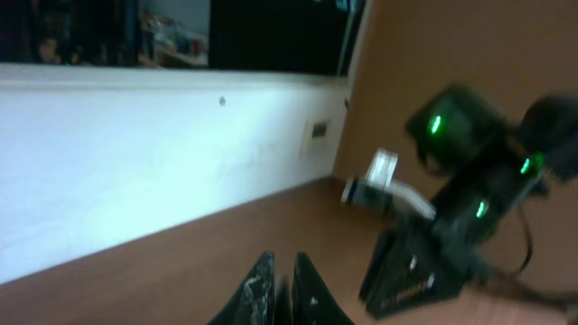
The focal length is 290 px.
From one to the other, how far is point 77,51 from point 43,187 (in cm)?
25.1

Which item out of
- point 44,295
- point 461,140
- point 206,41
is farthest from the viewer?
point 206,41

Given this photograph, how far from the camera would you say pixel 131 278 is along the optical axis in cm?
59.9

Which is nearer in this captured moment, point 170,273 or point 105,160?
point 105,160

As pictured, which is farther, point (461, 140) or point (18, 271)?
point (18, 271)

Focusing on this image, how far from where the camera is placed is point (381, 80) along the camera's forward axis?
101.8 cm

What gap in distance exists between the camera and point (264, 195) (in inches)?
38.64

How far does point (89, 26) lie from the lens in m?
0.510

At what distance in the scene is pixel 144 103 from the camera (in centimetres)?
58.8

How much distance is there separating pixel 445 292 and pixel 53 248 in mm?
689

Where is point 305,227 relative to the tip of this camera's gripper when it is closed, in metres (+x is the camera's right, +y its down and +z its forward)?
(0.049, 0.160, 0.780)

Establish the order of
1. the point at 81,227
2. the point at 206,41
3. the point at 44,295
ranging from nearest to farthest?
1. the point at 44,295
2. the point at 81,227
3. the point at 206,41

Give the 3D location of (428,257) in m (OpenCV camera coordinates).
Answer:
(0.120, 0.082, 0.252)

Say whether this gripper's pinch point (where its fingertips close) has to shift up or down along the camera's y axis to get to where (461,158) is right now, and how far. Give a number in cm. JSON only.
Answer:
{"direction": "up", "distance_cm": 3.8}

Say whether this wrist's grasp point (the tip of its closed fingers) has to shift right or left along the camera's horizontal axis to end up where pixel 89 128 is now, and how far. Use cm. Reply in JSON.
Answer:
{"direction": "left", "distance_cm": 36.7}

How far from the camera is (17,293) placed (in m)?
0.526

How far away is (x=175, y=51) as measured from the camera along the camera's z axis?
63.2cm

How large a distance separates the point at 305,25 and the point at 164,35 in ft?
1.415

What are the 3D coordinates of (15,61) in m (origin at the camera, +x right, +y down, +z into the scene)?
(-0.433, -0.160, 0.461)

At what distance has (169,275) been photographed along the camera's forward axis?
624 mm

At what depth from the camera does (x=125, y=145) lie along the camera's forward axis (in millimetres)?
594

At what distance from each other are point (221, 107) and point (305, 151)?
1.326ft

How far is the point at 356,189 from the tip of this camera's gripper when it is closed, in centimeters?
19.3

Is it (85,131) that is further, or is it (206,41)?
(206,41)

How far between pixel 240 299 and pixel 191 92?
0.645m

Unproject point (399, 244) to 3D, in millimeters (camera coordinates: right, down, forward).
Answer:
(99, 73, 263)

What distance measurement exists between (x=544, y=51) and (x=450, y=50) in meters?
0.215
